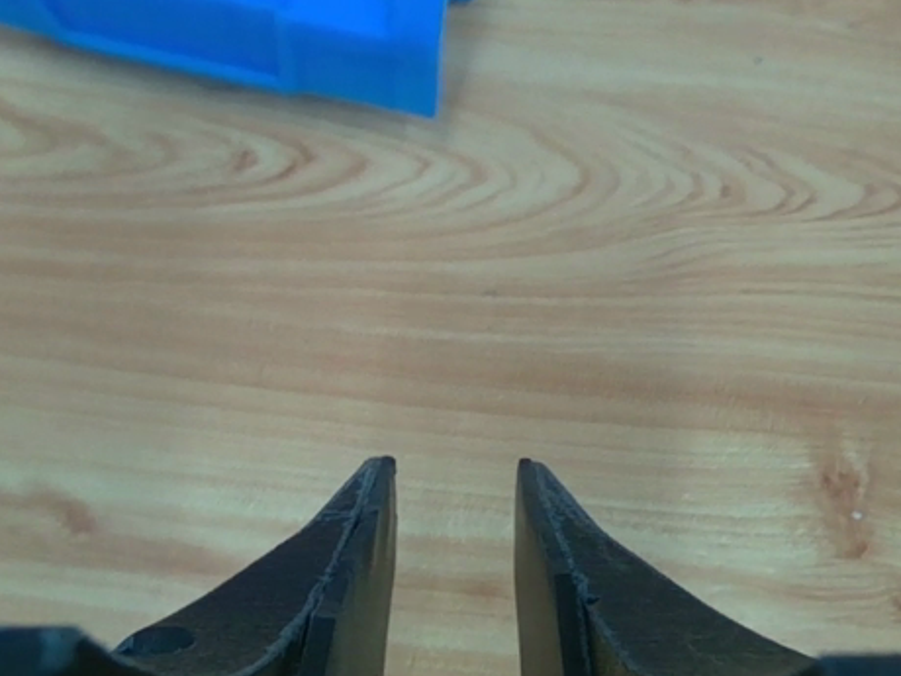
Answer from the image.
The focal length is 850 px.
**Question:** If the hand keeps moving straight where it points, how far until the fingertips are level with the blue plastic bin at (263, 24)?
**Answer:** Around 13.1 centimeters to go.

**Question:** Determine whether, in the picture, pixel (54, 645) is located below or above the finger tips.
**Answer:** Pixel (54, 645) appears below the finger tips in the picture.

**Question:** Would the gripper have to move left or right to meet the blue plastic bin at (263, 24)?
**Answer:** That's left.

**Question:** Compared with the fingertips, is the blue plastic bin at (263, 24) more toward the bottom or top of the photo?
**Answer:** The blue plastic bin at (263, 24) is nearer the top of the photo than the fingertips.

